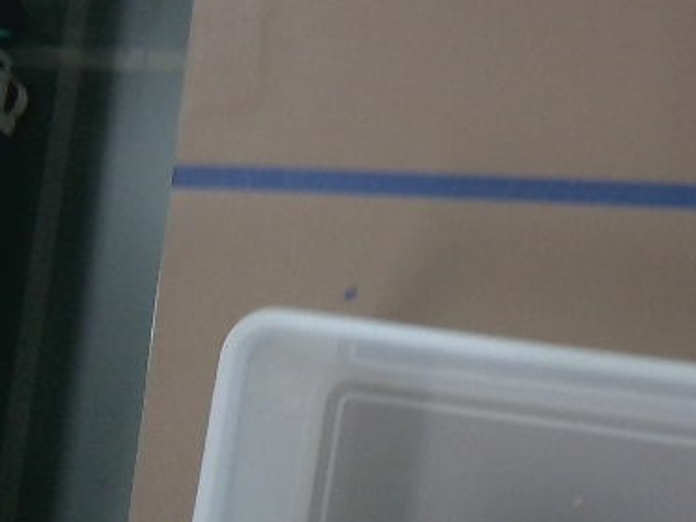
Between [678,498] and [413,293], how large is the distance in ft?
0.460

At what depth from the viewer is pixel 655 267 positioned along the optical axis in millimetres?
367

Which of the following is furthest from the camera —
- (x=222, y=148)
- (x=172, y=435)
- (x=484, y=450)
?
(x=222, y=148)

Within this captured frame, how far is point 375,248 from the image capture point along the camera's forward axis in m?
0.395

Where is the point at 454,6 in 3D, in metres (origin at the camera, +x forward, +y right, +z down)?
(0.419, 0.051, -0.123)

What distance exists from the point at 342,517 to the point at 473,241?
0.133 meters

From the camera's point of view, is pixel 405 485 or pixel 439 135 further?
pixel 439 135

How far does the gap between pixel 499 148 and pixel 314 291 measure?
0.351 feet

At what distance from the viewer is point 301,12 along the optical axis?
0.436 meters

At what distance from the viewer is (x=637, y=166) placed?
38.0 cm

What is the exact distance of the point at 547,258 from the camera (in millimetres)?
378

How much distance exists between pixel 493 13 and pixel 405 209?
10.5 cm

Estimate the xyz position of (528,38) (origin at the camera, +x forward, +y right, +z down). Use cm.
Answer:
(40.7, 8.5, -10.5)

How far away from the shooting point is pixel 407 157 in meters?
0.404

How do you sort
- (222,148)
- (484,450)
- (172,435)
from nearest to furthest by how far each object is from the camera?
(484,450)
(172,435)
(222,148)

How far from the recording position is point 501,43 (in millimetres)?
409

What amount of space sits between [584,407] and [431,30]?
192 mm

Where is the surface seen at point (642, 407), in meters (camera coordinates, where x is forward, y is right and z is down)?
(0.351, 0.122, 0.061)

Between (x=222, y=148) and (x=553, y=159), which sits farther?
(x=222, y=148)

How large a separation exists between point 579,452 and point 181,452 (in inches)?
6.86

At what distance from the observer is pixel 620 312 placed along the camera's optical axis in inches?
14.37

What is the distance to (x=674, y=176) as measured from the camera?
1.231ft

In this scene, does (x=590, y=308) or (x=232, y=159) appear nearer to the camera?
(x=590, y=308)
